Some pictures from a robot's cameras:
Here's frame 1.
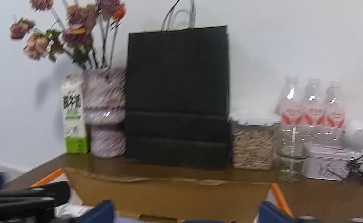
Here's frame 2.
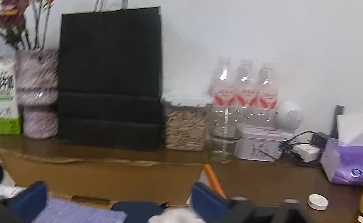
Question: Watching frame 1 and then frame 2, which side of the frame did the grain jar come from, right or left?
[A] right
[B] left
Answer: A

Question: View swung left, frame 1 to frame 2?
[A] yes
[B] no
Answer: B

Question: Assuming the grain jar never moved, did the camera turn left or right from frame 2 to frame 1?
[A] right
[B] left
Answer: B

